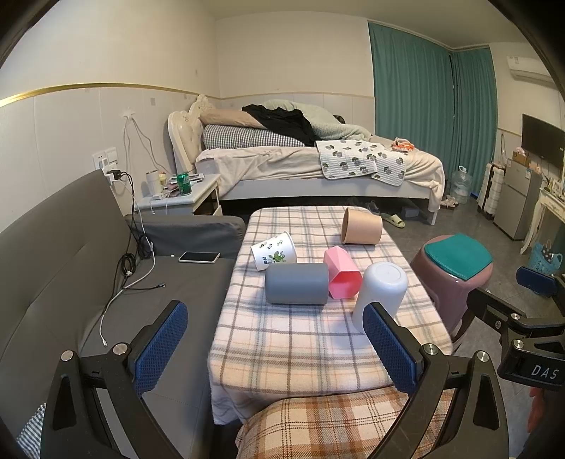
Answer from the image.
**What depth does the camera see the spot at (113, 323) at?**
The camera is 0.55m from the spot at (113, 323).

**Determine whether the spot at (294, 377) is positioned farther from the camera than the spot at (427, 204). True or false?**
False.

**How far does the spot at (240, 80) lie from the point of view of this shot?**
That's 2.26m.

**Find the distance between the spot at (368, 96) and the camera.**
The camera is 2.26m from the spot at (368, 96).

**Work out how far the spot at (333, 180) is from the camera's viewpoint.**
I'd say 1.44m.

